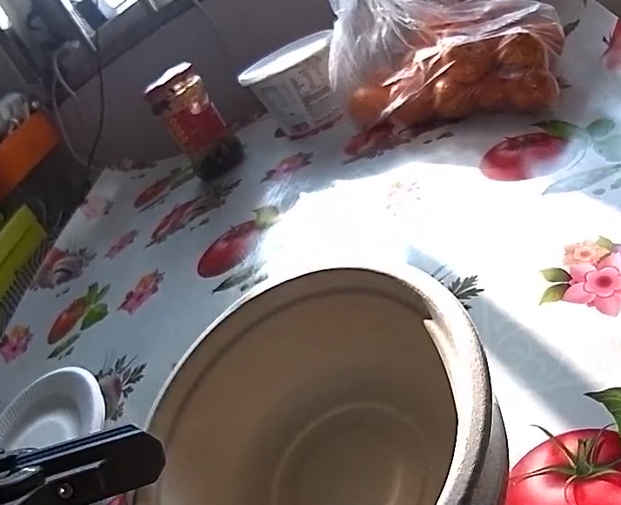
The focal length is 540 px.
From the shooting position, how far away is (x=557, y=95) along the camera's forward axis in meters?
0.375

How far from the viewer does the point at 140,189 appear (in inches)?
31.81

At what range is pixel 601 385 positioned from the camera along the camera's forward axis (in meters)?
0.186

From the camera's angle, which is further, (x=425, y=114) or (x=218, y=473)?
(x=425, y=114)

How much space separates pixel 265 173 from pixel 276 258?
0.595 ft

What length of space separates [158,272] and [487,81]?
33.8cm

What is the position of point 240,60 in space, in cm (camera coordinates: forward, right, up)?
(80.3, -11.7, 30.4)

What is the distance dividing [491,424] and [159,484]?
12.2 centimetres

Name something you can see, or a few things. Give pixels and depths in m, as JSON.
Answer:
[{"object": "white ribbed paper plate", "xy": [49, 407], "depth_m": 0.387}, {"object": "beige paper bowl", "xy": [315, 420], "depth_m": 0.194}]

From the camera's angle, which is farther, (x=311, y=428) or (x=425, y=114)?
(x=425, y=114)

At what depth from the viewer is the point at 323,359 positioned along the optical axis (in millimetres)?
194

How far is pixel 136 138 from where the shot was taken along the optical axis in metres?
0.916

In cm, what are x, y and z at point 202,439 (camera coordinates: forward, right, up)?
(19.2, -4.3, -6.8)

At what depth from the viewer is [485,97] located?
1.346 feet

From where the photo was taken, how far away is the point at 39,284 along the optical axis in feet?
2.183

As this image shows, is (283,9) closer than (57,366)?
No

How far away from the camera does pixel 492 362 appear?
0.735ft

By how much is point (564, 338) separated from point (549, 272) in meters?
0.045
